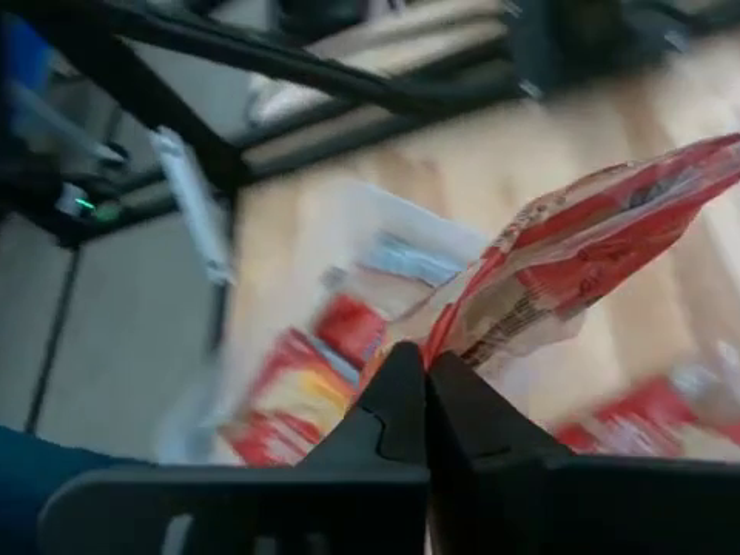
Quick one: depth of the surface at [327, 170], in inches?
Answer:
20.1 inches
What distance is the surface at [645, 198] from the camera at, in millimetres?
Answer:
121 millimetres
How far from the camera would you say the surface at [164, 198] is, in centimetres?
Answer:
59.4 centimetres
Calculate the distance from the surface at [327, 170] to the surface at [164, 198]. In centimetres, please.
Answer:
22.2 centimetres
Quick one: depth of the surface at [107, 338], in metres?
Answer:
1.808 metres
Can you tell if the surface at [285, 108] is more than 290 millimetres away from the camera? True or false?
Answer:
true
